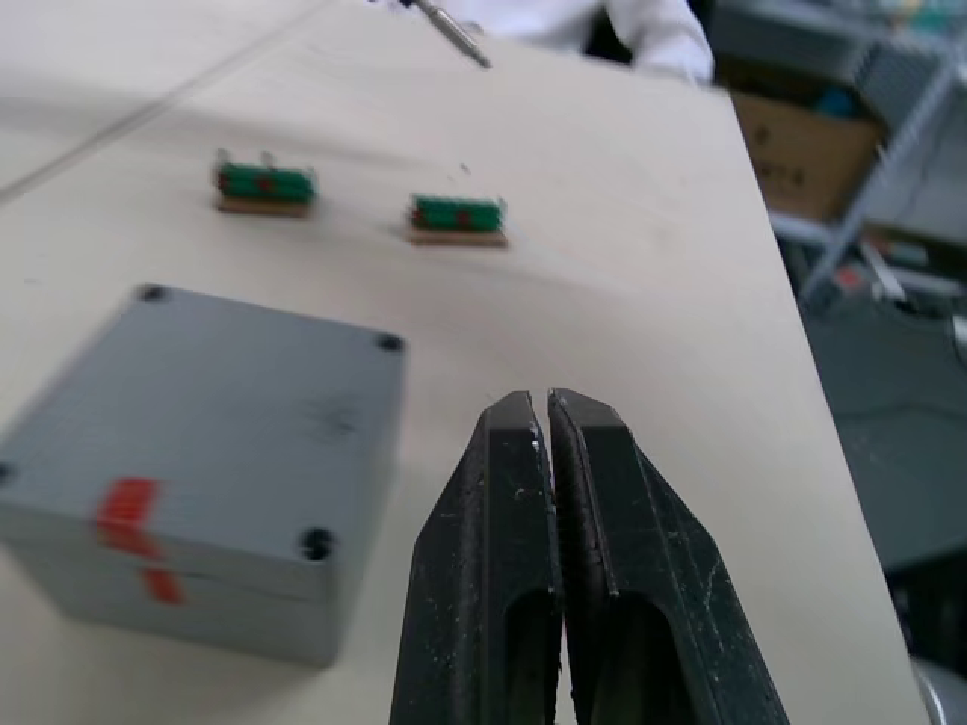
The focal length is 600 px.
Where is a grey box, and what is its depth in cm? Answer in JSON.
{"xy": [192, 491], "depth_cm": 12.1}
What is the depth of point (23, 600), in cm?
14.7
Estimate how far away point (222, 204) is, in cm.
28.5
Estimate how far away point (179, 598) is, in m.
0.132
